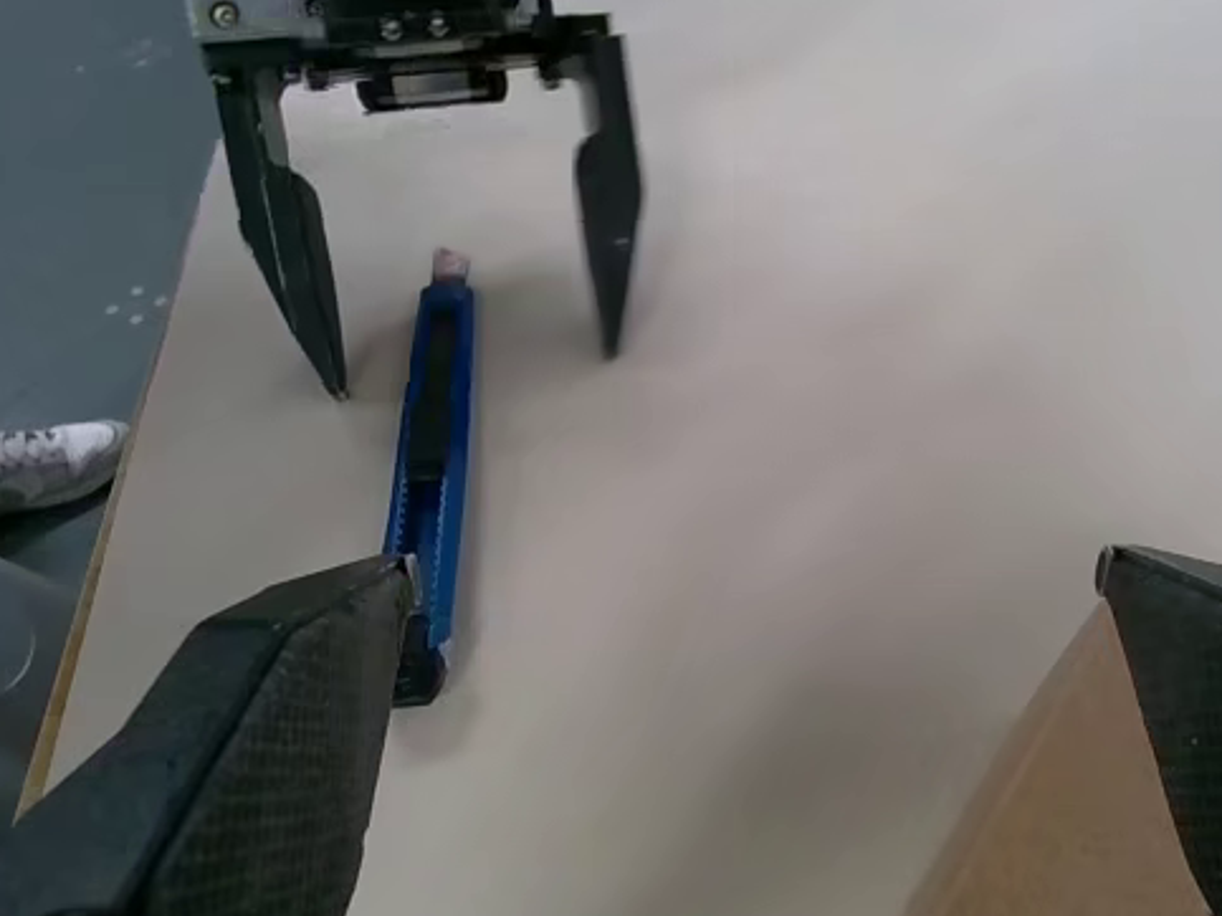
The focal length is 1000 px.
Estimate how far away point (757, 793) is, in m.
0.184
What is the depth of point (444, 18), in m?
0.210
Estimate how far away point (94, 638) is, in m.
0.199
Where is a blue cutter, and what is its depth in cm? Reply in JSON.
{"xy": [438, 408], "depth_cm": 23.2}
